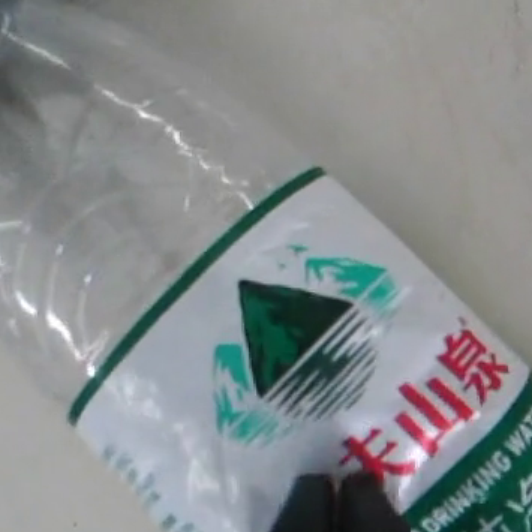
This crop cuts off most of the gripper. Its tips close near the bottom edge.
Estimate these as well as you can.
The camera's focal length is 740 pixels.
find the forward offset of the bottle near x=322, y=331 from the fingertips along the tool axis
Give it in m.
0.017 m

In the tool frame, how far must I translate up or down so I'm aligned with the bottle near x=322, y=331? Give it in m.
up: 0.027 m

